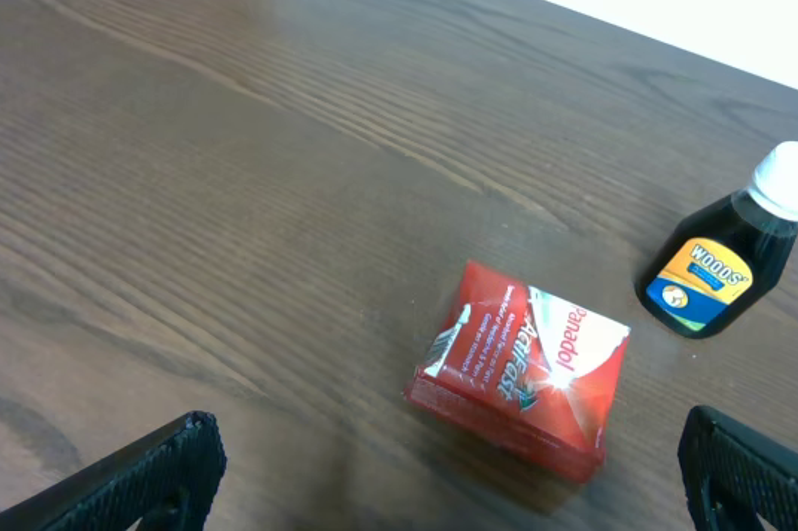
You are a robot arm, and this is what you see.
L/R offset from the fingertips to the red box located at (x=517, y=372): right: 0.03 m
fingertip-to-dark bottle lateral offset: right: 0.13 m
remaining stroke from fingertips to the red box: 0.09 m
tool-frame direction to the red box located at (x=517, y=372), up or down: down
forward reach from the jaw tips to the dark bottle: 0.14 m
